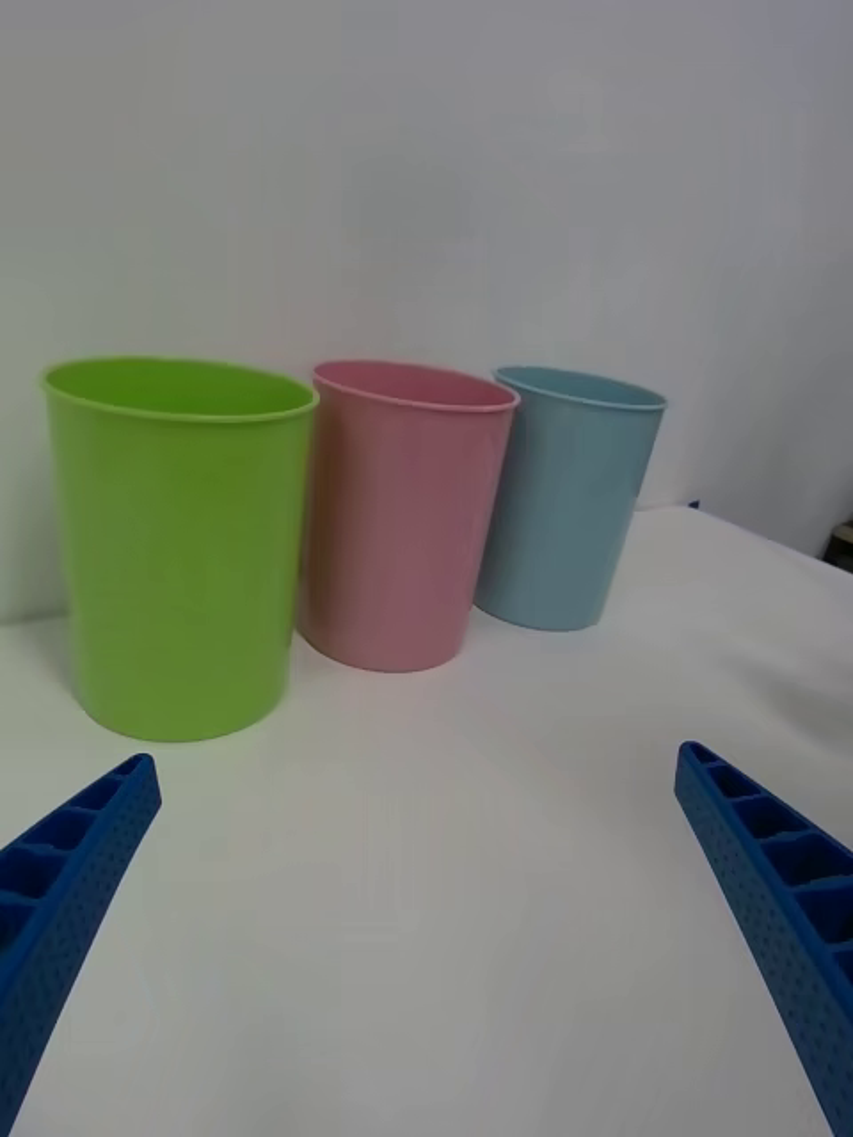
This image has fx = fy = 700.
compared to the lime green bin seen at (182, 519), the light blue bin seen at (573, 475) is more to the right in this shot.
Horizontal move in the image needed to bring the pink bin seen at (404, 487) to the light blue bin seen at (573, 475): right.
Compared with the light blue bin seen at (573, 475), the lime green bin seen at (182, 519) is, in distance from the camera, closer.
